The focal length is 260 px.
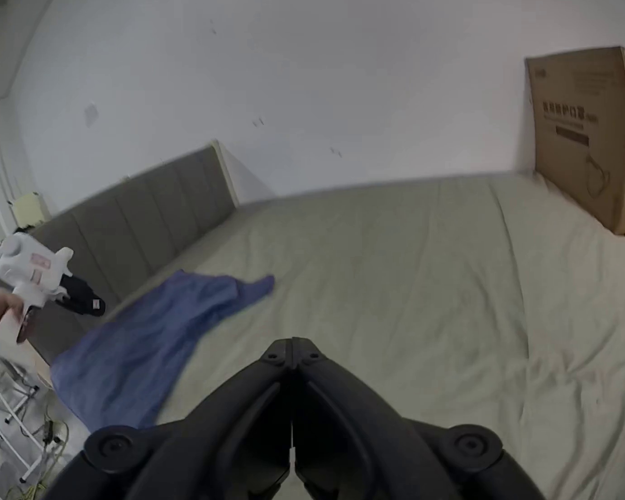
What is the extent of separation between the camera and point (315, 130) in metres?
1.06

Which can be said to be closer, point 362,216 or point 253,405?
point 253,405

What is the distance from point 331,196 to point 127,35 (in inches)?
65.13

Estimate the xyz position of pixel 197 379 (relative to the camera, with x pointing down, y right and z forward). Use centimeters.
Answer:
(23.0, -19.6, 38.3)

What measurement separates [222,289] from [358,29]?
42.32 inches

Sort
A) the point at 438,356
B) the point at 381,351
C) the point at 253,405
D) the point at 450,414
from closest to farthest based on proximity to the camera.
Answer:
the point at 253,405
the point at 450,414
the point at 438,356
the point at 381,351

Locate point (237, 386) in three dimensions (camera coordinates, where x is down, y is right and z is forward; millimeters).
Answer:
(45, -23, 74)

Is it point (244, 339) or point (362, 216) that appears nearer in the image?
point (244, 339)

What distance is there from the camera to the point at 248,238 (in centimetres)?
88.3

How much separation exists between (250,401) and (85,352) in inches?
29.29

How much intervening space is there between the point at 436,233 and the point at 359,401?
63.9 centimetres

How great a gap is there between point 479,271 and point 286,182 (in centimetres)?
97.8

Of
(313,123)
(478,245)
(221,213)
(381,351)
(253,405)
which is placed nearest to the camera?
(253,405)

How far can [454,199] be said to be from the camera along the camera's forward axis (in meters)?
0.77

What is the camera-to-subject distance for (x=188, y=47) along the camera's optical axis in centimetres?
94.3

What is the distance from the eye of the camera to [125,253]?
704 mm

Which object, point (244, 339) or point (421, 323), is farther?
point (244, 339)

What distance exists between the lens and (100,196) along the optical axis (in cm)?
61.8

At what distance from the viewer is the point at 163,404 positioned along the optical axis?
34.0cm

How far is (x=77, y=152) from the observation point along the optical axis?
155.7 cm

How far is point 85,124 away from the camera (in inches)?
53.84

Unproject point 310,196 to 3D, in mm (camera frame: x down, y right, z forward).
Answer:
(-244, -9, 1148)

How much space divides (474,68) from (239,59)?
3.378ft
